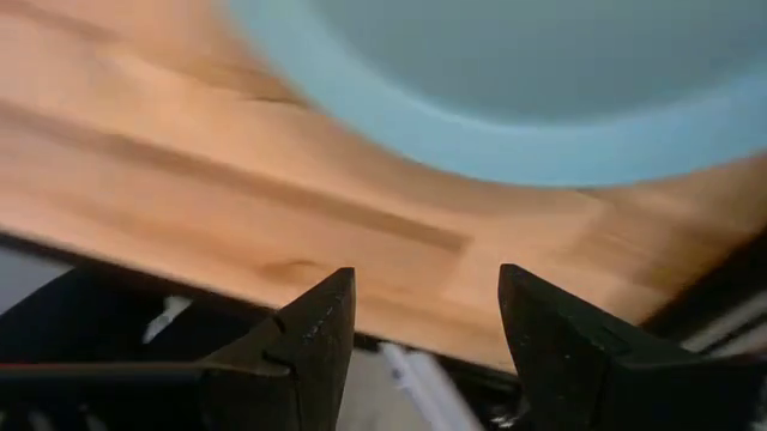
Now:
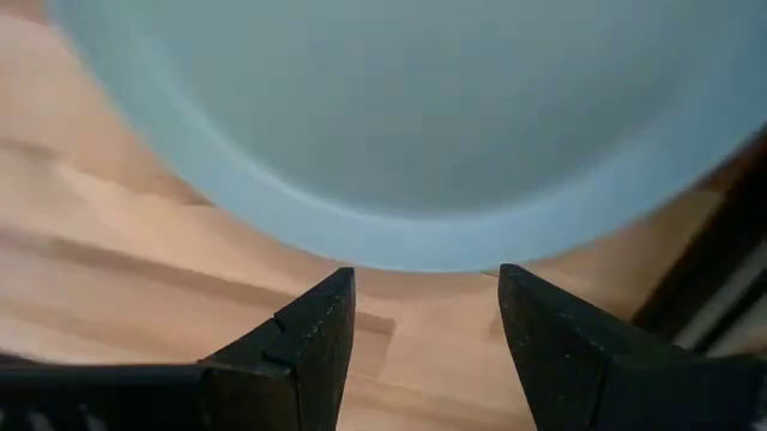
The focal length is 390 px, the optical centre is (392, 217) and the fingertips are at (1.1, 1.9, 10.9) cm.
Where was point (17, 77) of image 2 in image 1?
out of view
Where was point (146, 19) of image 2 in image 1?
out of view
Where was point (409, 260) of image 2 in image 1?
[493, 173]
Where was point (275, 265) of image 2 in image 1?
[351, 170]
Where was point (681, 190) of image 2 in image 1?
out of view
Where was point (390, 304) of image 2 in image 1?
[466, 219]
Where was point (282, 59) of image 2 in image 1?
out of view
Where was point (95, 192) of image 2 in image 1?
[161, 84]
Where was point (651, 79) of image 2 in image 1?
out of view
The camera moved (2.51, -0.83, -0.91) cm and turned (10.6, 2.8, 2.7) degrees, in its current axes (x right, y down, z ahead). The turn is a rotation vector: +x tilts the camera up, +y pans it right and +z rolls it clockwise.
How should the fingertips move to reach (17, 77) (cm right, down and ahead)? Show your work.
Match in image 1: out of view, so can't triangulate
Depth by eye ≈ 13.6 cm
Right of the camera = (x − centre x) × depth / focal length = (17 − 392) × 13.6 / 390 = -13.1 cm
Down from the camera = (y − centre y) × depth / focal length = (77 − 217) × 13.6 / 390 = -4.9 cm
Offset = (right, down, depth) − fingertips = (-13.1, -4.9, 13.6) − (1.1, 1.9, 10.9) = (-14.2, -6.8, 2.7) cm
Between the fingers? no
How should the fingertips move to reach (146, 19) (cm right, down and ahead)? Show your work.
Match in image 1: out of view, so can't triangulate
Depth by eye ≈ 12.0 cm
Right of the camera ≈ -7.7 cm
Down from the camera ≈ -6.2 cm
Offset = (right, down, depth) − fingertips = (-7.7, -6.2, 12.0) − (1.1, 1.9, 10.9) = (-8.8, -8.1, 1.1) cm
Between the fingers? no
